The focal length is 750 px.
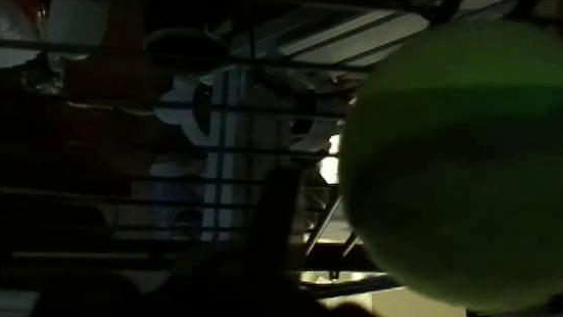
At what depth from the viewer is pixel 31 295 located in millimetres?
1061

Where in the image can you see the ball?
(487, 165)

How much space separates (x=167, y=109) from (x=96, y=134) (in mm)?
175

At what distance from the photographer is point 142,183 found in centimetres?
112.3

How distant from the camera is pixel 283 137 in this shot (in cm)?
76.4

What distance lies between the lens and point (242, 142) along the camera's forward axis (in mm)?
719

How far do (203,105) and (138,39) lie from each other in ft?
0.333

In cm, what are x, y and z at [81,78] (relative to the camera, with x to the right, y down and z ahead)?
(-20.7, -8.5, 80.6)

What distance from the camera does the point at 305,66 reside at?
69.0cm

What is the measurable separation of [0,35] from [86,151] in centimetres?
41.0

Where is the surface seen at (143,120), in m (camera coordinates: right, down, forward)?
(-0.165, -0.048, 0.933)

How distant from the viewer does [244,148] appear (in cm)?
69.7

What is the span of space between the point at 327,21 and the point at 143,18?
0.535ft

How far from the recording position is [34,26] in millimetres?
652

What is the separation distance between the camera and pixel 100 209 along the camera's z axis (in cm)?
118.3
